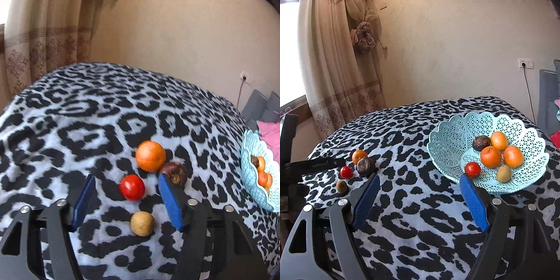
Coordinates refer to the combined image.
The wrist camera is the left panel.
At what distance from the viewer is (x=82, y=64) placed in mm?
366

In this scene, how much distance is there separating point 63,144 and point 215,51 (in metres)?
1.32

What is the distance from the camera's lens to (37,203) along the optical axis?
0.341 feet

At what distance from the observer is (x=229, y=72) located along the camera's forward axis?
3.076 feet

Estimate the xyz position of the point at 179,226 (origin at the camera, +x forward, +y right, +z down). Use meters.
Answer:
(0.062, 0.024, 0.049)

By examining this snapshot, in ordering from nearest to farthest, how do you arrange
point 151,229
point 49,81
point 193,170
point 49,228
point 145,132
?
point 49,228 → point 151,229 → point 193,170 → point 145,132 → point 49,81

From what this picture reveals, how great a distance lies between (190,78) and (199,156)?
110.0cm

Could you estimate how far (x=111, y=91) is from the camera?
0.933 ft

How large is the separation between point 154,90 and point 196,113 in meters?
0.12

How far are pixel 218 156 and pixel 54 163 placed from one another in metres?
0.29

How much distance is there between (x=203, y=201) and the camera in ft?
0.54

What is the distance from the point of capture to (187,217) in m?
0.06

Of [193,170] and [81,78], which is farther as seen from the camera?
[81,78]

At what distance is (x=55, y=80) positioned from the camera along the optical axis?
26.0 cm

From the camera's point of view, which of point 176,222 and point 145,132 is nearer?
point 176,222

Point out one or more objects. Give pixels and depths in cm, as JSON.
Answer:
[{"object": "small tan fruit", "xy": [142, 223], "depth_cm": 11.1}, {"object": "cover", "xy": [84, 133], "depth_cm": 18.8}, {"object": "red tomato", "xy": [132, 187], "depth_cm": 13.5}, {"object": "dark passion fruit", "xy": [174, 172], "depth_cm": 15.5}]

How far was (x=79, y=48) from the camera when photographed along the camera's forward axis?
87.5 centimetres

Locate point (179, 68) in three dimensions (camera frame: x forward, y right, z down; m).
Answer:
(1.029, 0.363, -0.632)
